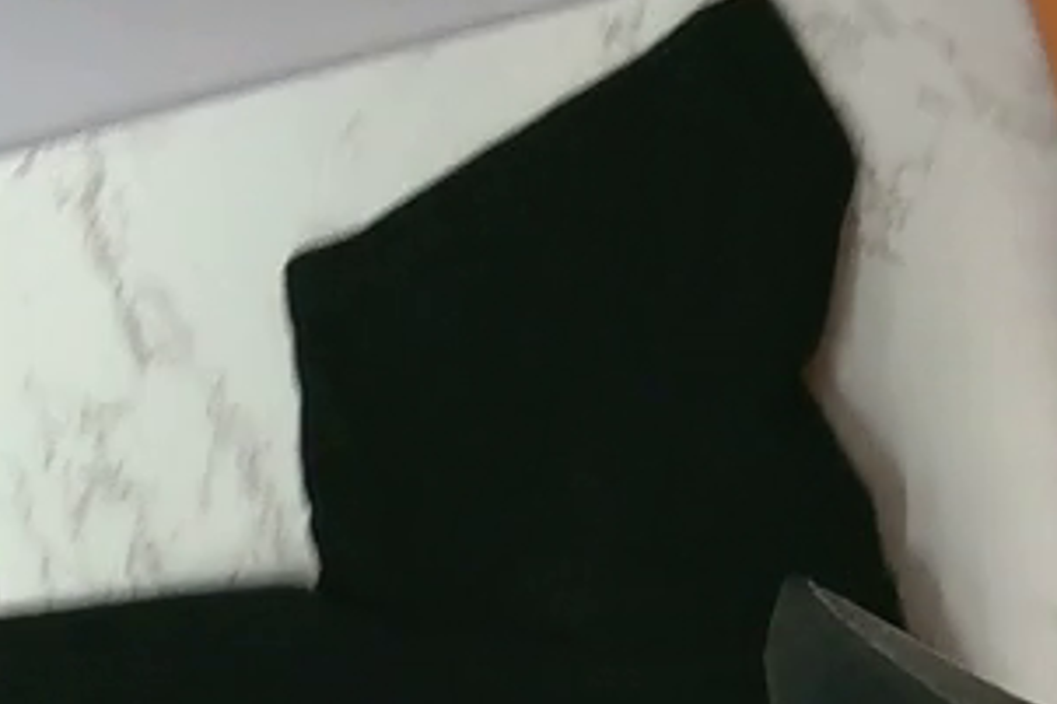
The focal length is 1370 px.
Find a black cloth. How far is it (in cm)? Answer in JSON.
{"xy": [568, 439], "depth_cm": 42.8}
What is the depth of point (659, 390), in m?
0.42
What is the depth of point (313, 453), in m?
0.47
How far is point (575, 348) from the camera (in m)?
0.43
